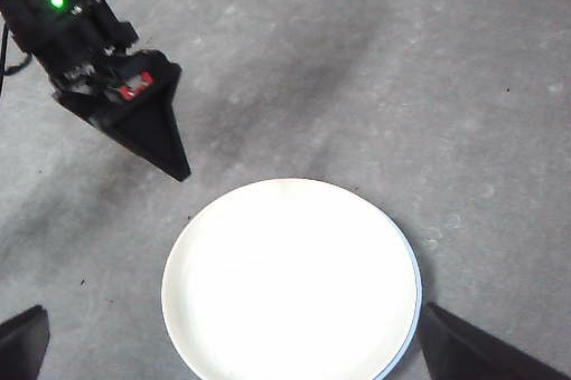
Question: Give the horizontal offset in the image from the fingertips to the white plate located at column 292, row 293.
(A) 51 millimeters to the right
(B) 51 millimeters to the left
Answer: (A) 51 millimeters to the right

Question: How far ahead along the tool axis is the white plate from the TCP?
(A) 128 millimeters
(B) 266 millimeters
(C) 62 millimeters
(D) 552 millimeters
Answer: (B) 266 millimeters

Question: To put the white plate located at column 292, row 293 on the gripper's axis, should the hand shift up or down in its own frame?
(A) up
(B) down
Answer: (B) down

